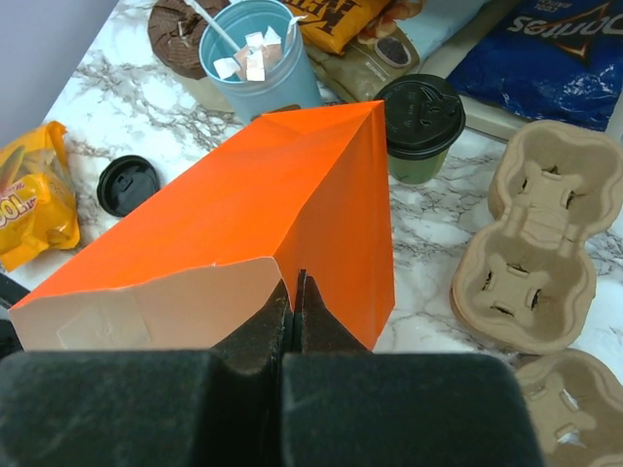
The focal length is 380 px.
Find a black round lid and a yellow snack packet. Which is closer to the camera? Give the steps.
Black round lid: at (128, 180), depth ≈ 55.0 cm
Yellow snack packet: at (37, 198), depth ≈ 49.2 cm
Depths: 49.2 < 55.0
Answer: yellow snack packet
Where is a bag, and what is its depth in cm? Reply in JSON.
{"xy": [550, 63], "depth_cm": 37.4}
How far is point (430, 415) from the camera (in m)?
0.03
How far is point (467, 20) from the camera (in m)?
0.44
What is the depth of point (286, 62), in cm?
36.8
